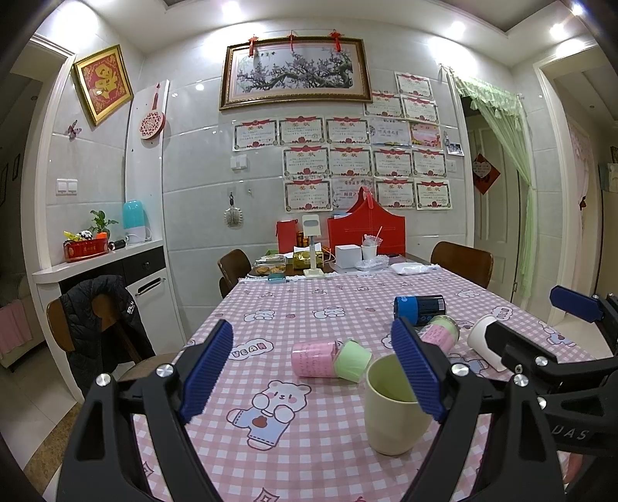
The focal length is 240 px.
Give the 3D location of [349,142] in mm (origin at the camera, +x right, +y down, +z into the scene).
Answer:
(236, -715, 1326)

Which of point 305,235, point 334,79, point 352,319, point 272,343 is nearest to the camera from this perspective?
point 272,343

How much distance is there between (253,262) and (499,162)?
2431 millimetres

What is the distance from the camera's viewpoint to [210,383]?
81 millimetres

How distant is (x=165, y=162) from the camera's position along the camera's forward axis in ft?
4.256

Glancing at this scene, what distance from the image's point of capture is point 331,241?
1.274 m

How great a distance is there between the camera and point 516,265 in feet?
5.564

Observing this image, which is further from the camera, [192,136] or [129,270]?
[192,136]

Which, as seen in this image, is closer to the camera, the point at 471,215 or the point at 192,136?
the point at 192,136

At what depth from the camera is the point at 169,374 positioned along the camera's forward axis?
0.066 m

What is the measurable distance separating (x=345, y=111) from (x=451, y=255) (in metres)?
1.059

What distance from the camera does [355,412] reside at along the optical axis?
0.872 feet

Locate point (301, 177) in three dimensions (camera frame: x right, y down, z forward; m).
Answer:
(-0.058, -0.485, 1.362)

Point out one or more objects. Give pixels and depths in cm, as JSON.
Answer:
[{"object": "pink checked tablecloth", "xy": [294, 305], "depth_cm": 64.9}, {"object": "pale green cup", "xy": [390, 421], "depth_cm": 16.7}]

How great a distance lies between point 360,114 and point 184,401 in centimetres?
160.0

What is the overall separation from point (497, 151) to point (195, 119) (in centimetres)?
265.8

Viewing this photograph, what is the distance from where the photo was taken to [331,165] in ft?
4.437

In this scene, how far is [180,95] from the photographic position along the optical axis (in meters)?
1.198
